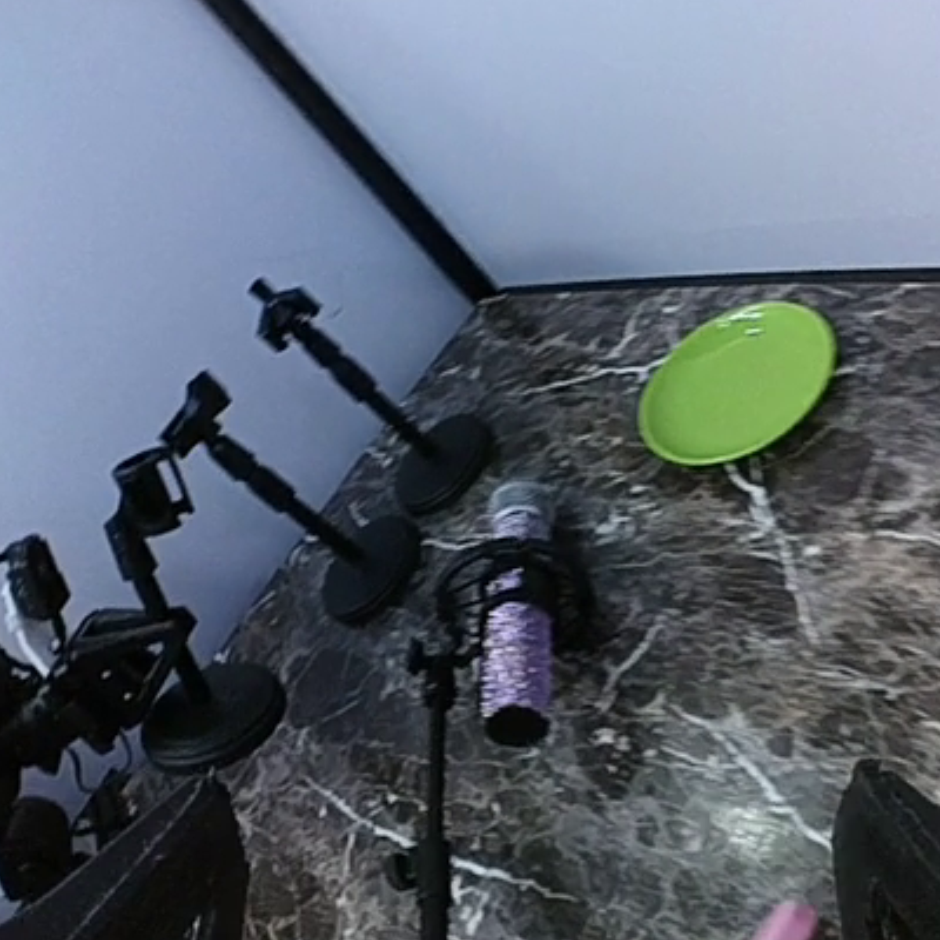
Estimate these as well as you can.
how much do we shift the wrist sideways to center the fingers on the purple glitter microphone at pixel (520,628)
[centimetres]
Best guess: 1.2 centimetres left.
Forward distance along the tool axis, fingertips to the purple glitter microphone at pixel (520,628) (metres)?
0.289 metres.
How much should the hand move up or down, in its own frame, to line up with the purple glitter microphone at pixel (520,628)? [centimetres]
Go 21.2 centimetres down.
